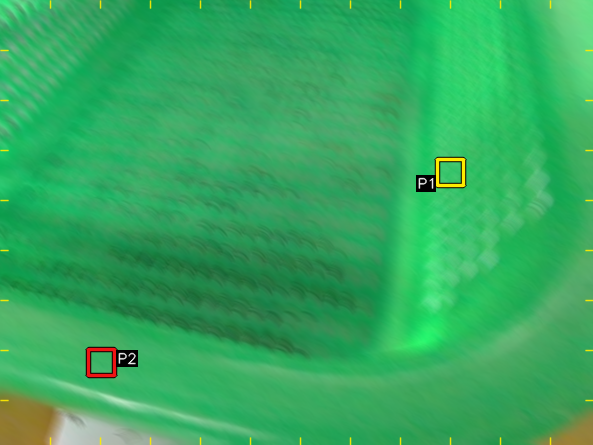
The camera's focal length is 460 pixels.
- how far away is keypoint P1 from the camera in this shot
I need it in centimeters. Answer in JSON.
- {"result_cm": 18.3}
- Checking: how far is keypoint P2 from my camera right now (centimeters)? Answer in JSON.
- {"result_cm": 7.0}
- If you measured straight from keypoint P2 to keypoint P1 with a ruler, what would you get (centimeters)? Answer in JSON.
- {"result_cm": 15.1}
